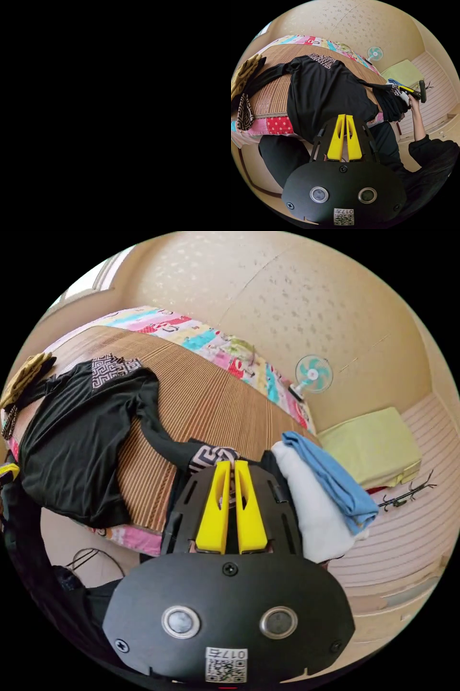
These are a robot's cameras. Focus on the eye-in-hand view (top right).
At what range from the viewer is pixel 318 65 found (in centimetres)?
34.3

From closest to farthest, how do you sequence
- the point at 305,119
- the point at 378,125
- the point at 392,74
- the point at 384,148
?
the point at 305,119 < the point at 384,148 < the point at 378,125 < the point at 392,74

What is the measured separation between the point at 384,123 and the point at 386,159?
13.21 inches

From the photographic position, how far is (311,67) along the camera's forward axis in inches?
12.13

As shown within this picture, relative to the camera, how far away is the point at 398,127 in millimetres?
2378

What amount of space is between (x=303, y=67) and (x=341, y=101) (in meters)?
0.31

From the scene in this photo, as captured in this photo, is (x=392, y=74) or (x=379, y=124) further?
(x=392, y=74)

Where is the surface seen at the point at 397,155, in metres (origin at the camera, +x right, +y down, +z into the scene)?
(0.383, 0.293, 0.374)

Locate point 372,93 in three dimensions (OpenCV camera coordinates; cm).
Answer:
(24.3, -22.4, 59.3)

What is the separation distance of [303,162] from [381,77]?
1736 mm

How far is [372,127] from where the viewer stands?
0.64 meters

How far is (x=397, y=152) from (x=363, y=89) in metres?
0.54

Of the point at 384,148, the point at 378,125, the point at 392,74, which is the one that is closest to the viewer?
the point at 384,148

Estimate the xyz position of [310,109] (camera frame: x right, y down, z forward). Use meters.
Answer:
(-0.135, -0.028, 0.232)

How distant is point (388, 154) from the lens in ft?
1.30

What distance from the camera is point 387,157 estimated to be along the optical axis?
35.8 centimetres

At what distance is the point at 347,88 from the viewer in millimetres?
393

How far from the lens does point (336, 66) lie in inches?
16.11

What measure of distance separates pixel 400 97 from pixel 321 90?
829mm

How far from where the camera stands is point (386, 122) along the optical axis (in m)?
0.59

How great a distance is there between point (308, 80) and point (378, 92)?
0.57 metres

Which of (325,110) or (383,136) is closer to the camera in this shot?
(325,110)
